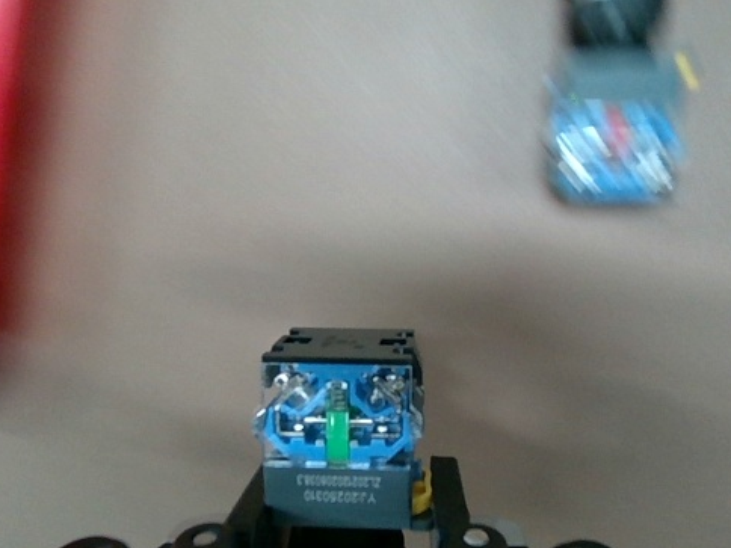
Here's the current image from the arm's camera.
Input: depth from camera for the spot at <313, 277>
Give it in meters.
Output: 0.211
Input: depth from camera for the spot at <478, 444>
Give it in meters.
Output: 0.207
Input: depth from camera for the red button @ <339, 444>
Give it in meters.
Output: 0.128
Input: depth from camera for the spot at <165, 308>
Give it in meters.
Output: 0.224
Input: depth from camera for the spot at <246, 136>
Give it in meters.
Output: 0.208
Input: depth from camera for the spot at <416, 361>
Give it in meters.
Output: 0.136
